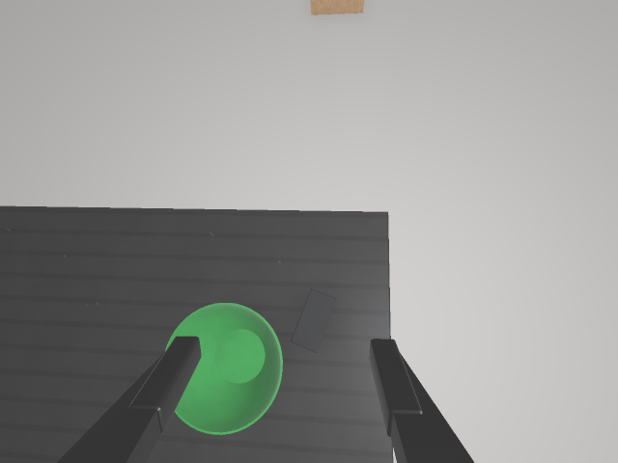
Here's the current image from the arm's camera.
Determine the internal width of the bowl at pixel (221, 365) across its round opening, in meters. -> 0.130 m
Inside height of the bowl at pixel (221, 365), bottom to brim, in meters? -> 0.068 m
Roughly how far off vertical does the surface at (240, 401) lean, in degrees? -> 30°
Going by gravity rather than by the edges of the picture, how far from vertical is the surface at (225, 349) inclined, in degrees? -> 90°
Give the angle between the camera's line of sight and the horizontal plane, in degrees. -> 76°
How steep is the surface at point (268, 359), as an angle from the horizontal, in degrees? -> 55°
